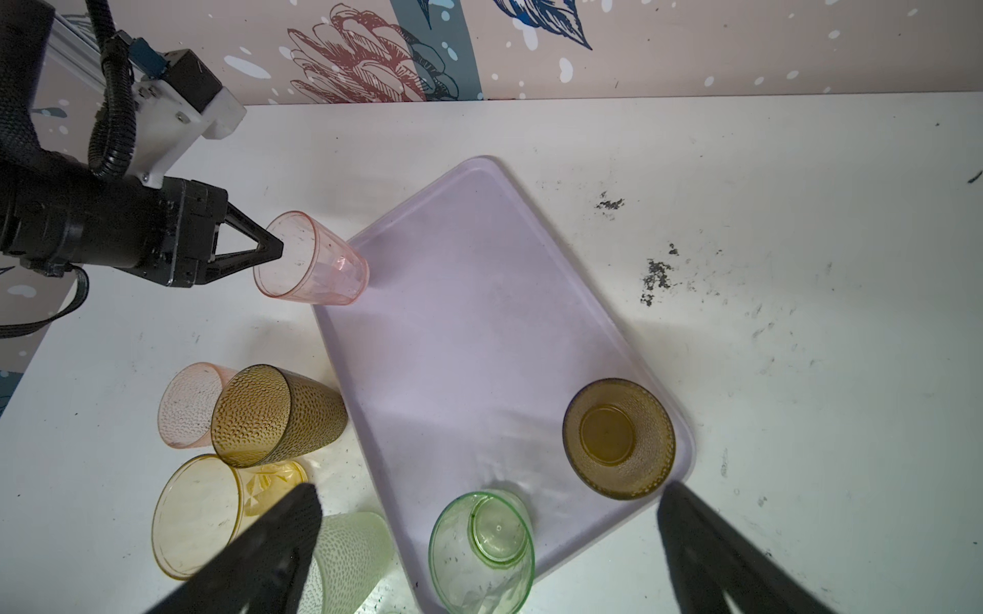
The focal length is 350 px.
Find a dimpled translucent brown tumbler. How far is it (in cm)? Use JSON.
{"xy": [250, 418], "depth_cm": 31.6}
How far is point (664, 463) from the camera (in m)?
0.233
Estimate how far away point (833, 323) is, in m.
0.300
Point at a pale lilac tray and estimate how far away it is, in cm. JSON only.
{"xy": [476, 333], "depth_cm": 36.4}
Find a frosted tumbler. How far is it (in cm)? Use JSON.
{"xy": [196, 387], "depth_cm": 35.2}
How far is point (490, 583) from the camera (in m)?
0.283
